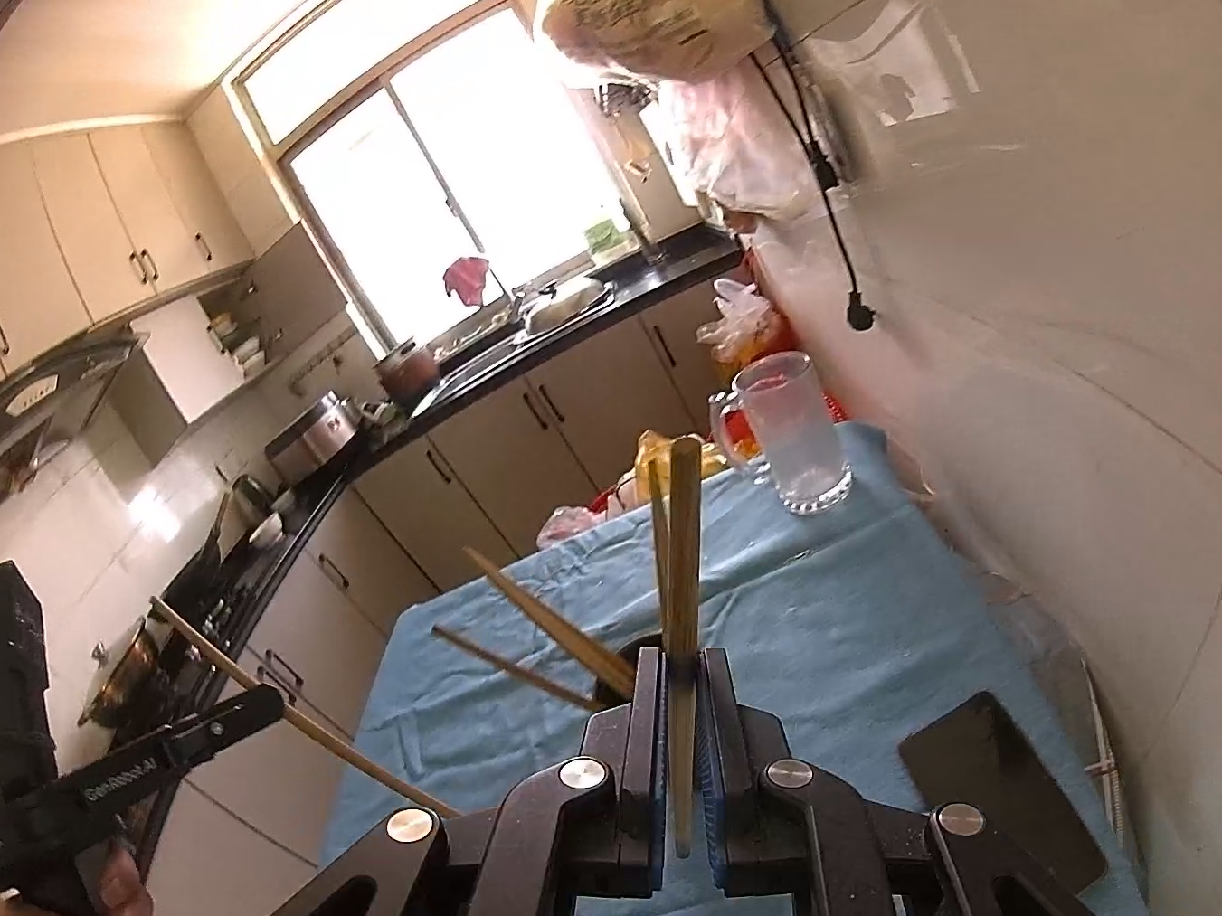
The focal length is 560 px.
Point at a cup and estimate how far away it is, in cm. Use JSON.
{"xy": [780, 393], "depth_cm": 49.3}
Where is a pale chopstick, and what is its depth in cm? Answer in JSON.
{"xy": [212, 655], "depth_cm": 18.3}
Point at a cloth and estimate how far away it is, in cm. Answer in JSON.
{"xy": [850, 627], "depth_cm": 43.4}
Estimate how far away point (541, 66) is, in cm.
146.5
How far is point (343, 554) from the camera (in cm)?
147.1
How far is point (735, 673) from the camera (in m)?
0.45
